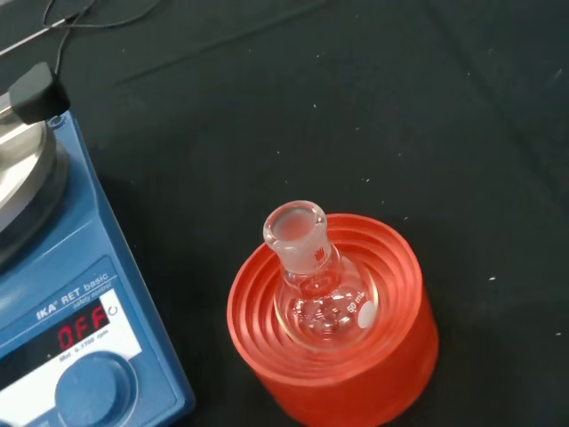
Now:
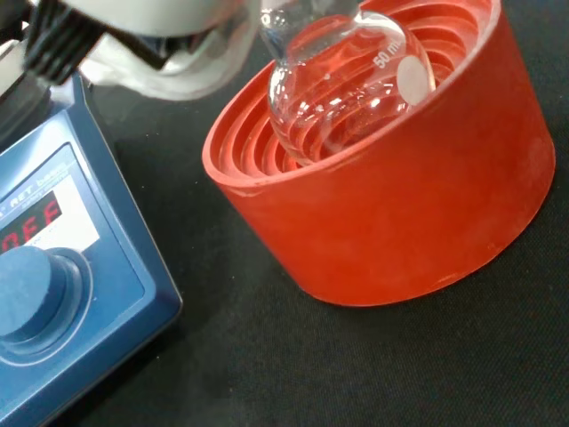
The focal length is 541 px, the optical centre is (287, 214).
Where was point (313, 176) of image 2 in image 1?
[309, 388]
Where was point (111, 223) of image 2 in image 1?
[151, 342]
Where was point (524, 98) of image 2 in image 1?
[426, 336]
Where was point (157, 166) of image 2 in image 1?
[149, 230]
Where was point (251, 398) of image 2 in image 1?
out of view
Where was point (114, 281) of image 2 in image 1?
[154, 388]
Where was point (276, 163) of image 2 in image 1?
[272, 325]
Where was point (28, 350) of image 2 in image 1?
out of view
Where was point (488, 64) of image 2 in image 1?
[410, 337]
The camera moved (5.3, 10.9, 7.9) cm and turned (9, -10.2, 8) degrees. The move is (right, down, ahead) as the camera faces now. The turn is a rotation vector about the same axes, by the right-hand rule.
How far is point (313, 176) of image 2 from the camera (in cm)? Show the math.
In image 1: (309, 388)
Lens distortion: small
Without the rotation = (309, 388) rotated by (-9, 10.2, -8) degrees = (445, 482)
Disparity in y = 482 − 176 = 306 px
Pixels from centre = 482 − 214 = 268 px
Depth = (focal length × move down − pixels from centre × move ahead) ÷ disparity = (541 × 10.9 − 268 × 7.9) ÷ 306 = (5896.9 − 2117.2) ÷ 306 = 3779.7 ÷ 306 = 12.4 cm
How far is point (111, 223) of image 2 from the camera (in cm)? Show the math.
In image 1: (151, 342)
Lens distortion: small
Without the rotation = (151, 342) rotated by (-9, 10.2, -8) degrees = (271, 443)
Disparity in y = 443 − 223 = 220 px
Pixels from centre = 443 − 214 = 229 px
Depth = (focal length × move down − pixels from centre × move ahead) ÷ disparity = (541 × 10.9 − 229 × 7.9) ÷ 220 = (5896.9 − 1809.1) ÷ 220 = 4087.8 ÷ 220 = 18.6 cm
